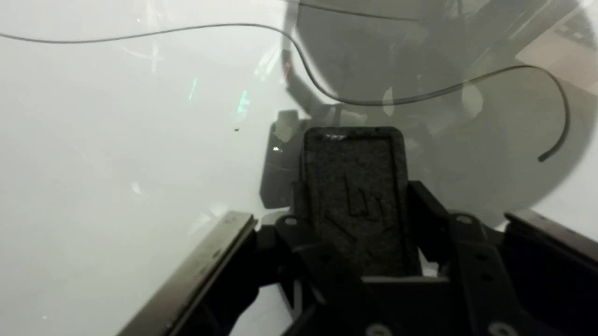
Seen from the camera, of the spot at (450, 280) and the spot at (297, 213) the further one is the spot at (297, 213).
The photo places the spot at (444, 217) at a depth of one hundred thirty millimetres.
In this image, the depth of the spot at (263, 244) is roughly one hundred seventeen millimetres.
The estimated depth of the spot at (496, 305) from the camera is seventy-seven millimetres.
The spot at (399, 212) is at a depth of one hundred fifty-six millimetres.
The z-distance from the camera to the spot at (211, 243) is one hundred eight millimetres.
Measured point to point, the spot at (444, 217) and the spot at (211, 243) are eighty-five millimetres apart.
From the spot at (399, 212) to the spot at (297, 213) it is fifty-one millimetres.
